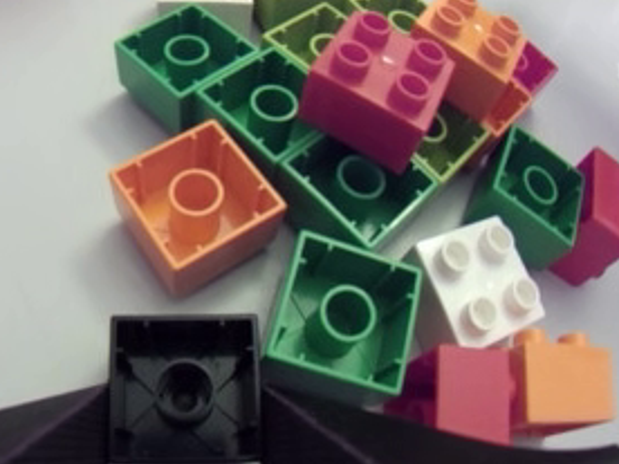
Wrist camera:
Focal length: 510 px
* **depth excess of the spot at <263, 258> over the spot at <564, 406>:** 1.3 inches
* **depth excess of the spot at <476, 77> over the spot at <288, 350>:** 0.9 inches
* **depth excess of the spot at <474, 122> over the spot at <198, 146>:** 0.9 inches
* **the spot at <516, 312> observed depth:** 5.0 inches
